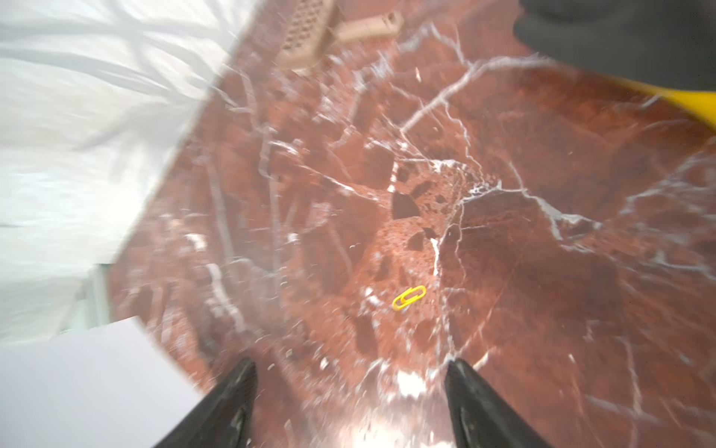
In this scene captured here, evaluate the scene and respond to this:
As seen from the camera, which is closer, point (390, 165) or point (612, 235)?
point (612, 235)

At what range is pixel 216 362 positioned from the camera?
0.293m

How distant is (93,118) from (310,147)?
0.442 meters

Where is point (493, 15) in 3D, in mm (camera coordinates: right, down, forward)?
(129, -175, 225)

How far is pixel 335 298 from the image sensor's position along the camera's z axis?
0.772 feet

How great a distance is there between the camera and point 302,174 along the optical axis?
29.8 centimetres

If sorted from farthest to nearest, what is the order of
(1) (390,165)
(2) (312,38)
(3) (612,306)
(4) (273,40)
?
(4) (273,40) > (2) (312,38) > (1) (390,165) > (3) (612,306)

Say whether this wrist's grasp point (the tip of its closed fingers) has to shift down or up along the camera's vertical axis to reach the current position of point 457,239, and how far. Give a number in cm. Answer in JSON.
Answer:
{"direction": "up", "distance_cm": 4.1}

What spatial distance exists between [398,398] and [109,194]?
2.124 ft

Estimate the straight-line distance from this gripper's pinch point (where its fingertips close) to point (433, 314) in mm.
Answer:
114

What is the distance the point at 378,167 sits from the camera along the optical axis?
0.247 meters

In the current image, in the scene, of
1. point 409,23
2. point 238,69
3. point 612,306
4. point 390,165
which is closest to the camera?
point 612,306

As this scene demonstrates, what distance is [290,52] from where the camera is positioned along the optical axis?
334mm

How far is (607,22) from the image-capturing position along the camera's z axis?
5.90 inches

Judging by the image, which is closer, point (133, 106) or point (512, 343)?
point (512, 343)

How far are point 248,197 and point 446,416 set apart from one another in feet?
1.001

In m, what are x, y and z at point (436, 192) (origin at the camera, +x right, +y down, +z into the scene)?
(0.073, -0.026, 0.212)

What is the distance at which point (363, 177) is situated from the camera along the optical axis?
9.95 inches

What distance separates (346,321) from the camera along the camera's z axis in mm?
224

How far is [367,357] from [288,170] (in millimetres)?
215

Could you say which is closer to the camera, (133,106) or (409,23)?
(409,23)

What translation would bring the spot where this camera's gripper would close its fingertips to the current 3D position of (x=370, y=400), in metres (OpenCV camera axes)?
(0.015, 0.077, 0.102)

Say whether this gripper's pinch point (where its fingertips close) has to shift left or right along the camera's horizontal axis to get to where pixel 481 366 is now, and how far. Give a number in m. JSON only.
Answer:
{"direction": "right", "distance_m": 0.088}

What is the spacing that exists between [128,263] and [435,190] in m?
0.567

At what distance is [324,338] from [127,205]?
1.874ft

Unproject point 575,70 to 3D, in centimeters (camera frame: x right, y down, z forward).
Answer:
(16.4, -10.5, 18.2)

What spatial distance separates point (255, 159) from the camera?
351 mm
